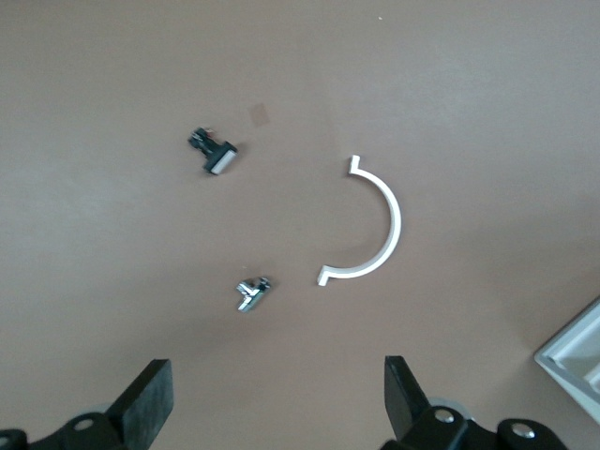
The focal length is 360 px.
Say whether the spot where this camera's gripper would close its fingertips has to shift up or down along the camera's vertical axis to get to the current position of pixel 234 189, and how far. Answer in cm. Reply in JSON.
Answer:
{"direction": "up", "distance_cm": 12.0}

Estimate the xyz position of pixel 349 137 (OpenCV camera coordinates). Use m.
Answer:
(0.067, -0.132, 0.524)

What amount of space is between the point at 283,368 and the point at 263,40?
0.489 metres

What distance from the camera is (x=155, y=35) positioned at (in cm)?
50.5

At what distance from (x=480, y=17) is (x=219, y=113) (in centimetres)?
39.0

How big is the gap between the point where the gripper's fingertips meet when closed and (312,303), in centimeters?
39.6

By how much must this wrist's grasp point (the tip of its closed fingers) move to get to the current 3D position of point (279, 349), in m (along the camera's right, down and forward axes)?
(-0.026, 0.125, 0.401)

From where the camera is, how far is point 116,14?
0.502 meters

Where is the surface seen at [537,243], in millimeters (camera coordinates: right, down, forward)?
(354, 21, 544)

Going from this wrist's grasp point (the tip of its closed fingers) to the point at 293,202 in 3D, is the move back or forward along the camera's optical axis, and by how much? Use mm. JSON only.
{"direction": "forward", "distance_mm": 372}

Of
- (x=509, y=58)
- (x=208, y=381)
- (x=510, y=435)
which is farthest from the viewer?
(x=208, y=381)

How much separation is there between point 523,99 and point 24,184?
2.422ft

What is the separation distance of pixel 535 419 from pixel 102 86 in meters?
0.840

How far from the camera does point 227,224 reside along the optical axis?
1.772ft

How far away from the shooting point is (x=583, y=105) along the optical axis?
1.701 feet

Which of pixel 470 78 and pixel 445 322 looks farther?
pixel 445 322

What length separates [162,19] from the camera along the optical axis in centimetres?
50.3

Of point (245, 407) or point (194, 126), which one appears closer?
point (194, 126)

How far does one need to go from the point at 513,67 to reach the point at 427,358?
450 mm

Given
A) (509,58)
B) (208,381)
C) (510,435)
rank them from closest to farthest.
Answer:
(510,435)
(509,58)
(208,381)

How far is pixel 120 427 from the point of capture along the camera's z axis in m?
0.112

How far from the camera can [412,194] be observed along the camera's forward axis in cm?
53.5

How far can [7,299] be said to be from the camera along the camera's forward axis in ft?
1.820

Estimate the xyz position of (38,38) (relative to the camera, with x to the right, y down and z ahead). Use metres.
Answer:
(-0.370, -0.267, 0.506)

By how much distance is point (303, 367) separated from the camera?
1.869 feet

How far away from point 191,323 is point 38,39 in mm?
460

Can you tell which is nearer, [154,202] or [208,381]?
[154,202]
